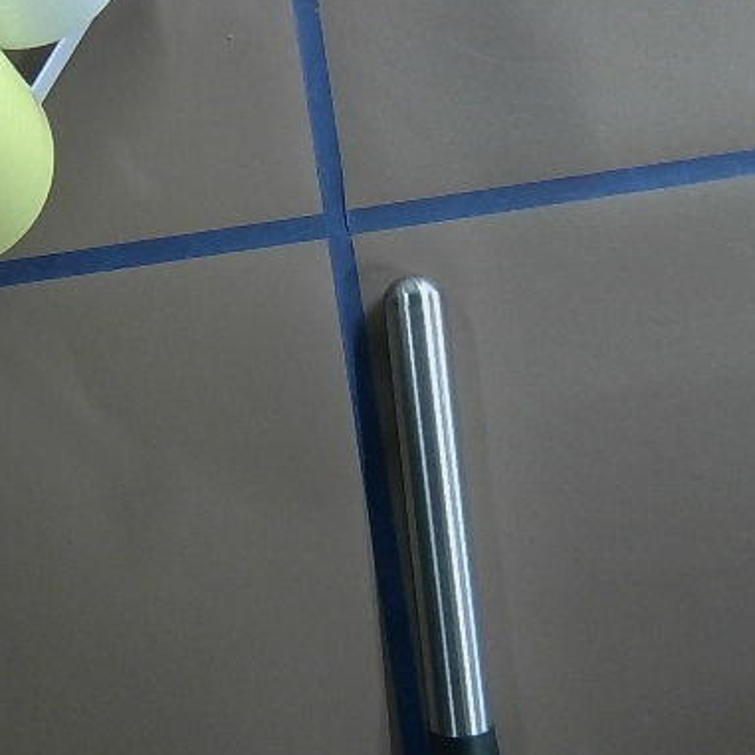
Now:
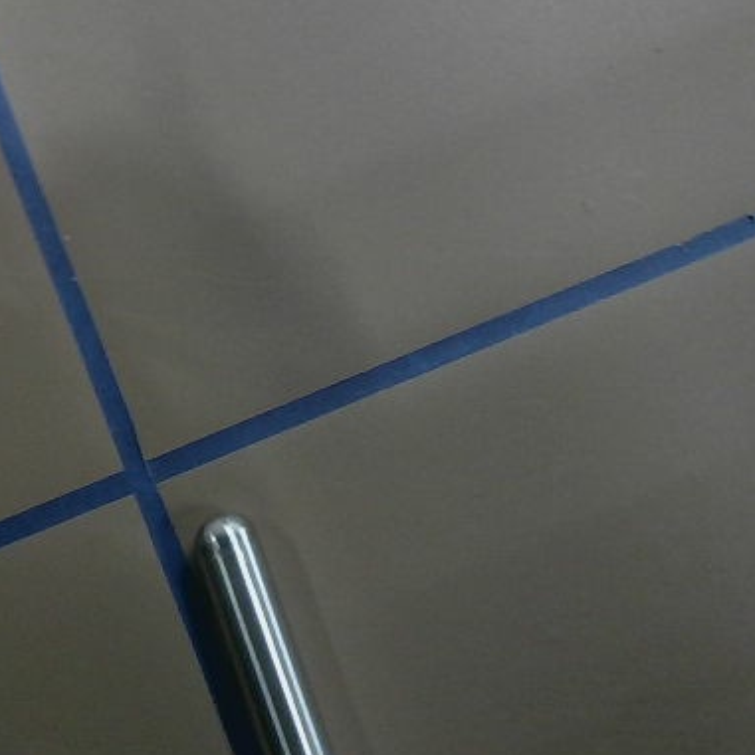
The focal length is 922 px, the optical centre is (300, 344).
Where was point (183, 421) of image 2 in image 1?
[392, 179]
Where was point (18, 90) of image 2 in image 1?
out of view
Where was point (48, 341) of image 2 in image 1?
[277, 68]
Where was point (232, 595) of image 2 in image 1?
[412, 352]
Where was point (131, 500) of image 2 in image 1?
[324, 244]
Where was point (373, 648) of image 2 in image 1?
[523, 441]
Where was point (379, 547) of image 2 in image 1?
[553, 348]
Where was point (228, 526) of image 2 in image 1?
[422, 286]
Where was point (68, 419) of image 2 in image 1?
[280, 149]
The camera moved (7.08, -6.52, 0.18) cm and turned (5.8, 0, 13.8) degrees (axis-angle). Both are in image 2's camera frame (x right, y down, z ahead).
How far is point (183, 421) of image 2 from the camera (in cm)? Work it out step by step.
In image 1: (392, 179)
Lens distortion: small
Without the rotation = (392, 179) rotated by (-5.8, 0, -13.8) degrees = (360, 256)
Shift in x = 360 - 183 = 177 px
Pixels from centre = 360 - 300 = 60 px
Depth = (focal length * move right - pixels from centre * move ahead) / shift = (922 * 7.08 - 60 * 0.18) / 177 = (6527.76 - 10.8) / 177 = 6516.96 / 177 = 36.8 cm
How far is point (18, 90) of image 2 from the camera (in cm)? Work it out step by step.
In image 1: out of view, so can't triangulate
Depth ~ 37.7 cm
